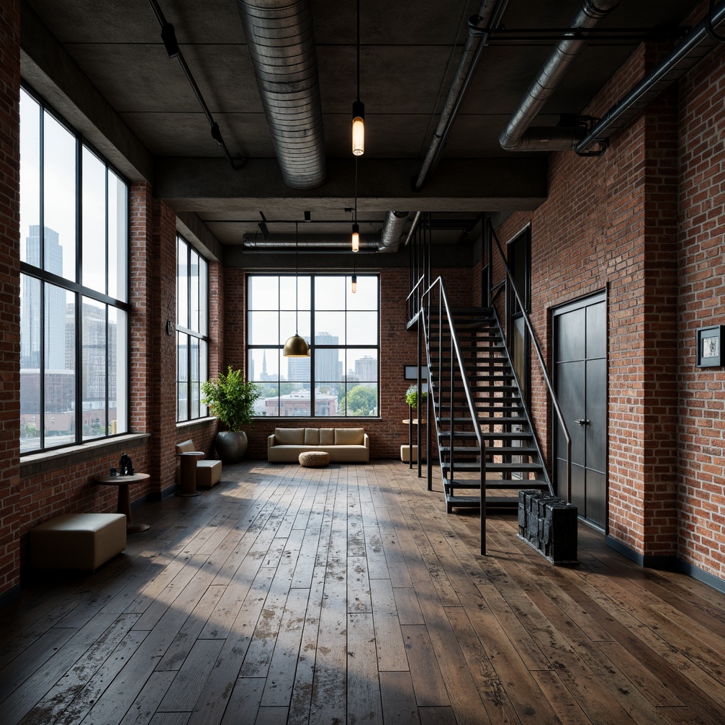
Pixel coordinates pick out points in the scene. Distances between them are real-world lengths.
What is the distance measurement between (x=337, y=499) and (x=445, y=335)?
3929 millimetres

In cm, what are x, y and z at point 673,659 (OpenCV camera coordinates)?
(159, 152, 295)

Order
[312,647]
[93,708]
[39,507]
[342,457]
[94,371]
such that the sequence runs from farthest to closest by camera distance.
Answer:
[342,457] → [94,371] → [39,507] → [312,647] → [93,708]

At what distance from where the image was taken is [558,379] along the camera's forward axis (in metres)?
6.66

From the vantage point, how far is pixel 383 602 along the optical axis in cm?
372

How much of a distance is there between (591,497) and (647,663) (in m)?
2.98

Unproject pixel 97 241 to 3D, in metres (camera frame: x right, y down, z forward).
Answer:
(-2.79, -1.28, 6.07)

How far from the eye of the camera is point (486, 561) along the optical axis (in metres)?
4.61

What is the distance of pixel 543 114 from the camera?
595cm

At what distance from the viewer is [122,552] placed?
4.88 metres

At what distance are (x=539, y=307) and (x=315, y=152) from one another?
333cm

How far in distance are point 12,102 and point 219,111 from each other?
229cm

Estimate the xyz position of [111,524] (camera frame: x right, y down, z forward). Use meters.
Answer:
(-1.99, 1.28, 4.54)

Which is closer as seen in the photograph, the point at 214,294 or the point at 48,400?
the point at 48,400

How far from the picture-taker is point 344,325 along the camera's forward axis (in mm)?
11845

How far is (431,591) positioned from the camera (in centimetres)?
393

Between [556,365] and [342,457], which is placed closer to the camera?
[556,365]

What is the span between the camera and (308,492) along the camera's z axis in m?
7.77

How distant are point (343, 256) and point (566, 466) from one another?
660 cm

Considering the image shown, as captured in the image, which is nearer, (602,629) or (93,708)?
(93,708)

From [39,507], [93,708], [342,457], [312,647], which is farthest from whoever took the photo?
[342,457]

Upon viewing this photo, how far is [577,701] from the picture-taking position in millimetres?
2530

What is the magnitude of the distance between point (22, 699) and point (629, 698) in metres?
2.70
